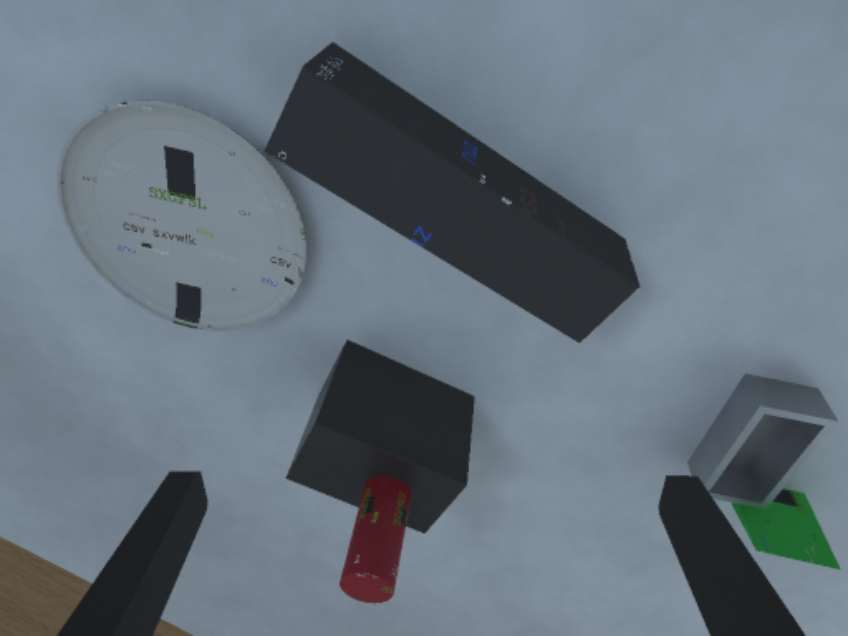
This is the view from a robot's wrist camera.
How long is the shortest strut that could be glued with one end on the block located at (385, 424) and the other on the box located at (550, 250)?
Approximately 10.0 cm.
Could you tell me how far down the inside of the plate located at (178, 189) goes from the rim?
Approximately 0.8 cm.
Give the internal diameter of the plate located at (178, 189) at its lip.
Approximately 13.6 cm.
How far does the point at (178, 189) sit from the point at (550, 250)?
Approximately 20.3 cm.
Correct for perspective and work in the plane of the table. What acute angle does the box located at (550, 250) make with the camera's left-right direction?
Approximately 32 degrees.
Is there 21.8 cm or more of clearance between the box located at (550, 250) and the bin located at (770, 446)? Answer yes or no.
No.
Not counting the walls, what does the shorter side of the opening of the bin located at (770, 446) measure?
Approximately 3.4 cm.
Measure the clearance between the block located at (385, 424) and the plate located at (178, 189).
Approximately 4.4 cm.
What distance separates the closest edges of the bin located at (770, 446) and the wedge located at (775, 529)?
Approximately 0.5 cm.
